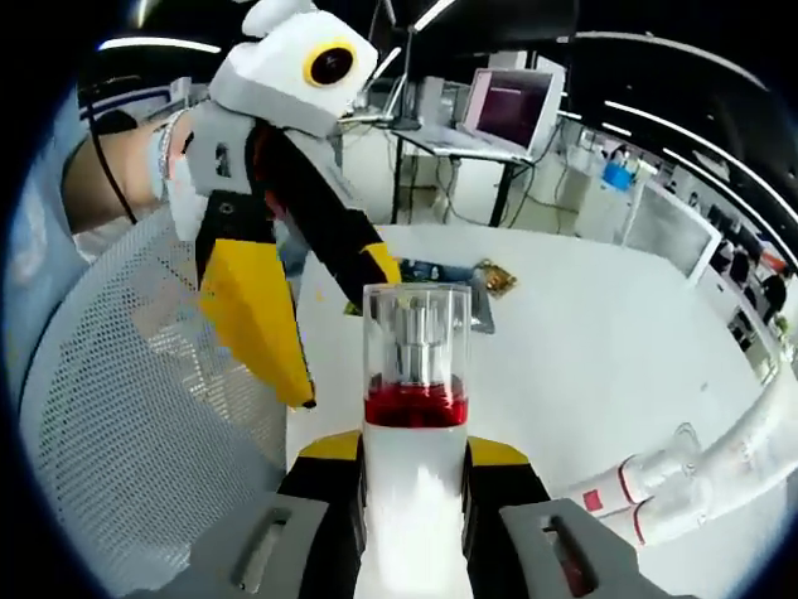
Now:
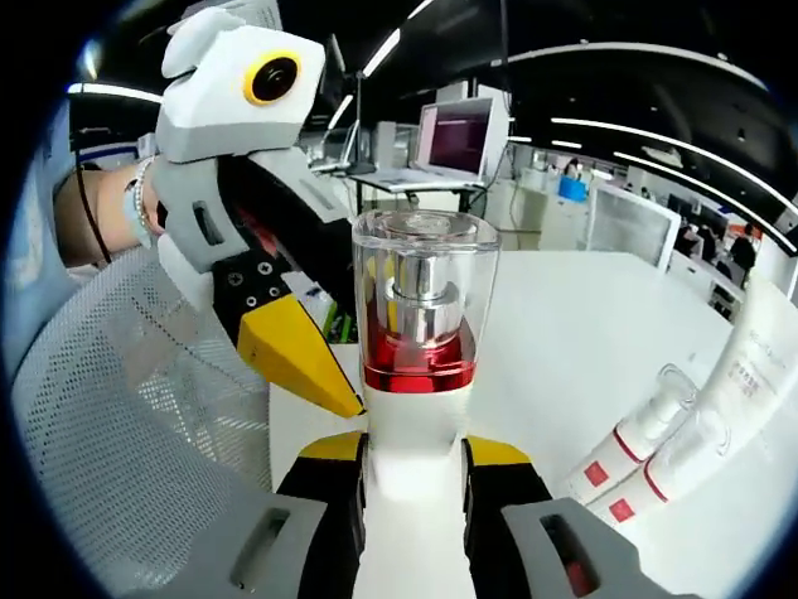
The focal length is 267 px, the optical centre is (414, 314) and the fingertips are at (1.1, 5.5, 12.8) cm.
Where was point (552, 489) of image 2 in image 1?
[551, 492]
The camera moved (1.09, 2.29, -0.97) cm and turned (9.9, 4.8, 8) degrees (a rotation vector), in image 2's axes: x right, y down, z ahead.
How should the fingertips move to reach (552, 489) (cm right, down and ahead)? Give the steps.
Match in image 1: (551, 492)
Lens distortion: too large to triangulate
Estimated depth ≈ 14.5 cm
Right of the camera ≈ 10.2 cm
Down from the camera ≈ 12.8 cm
From the fingertips = (right, down, depth) − fingertips = (10.2, 12.8, 14.5) − (1.1, 5.5, 12.8) = (9.1, 7.3, 1.7) cm
Between the fingers? no
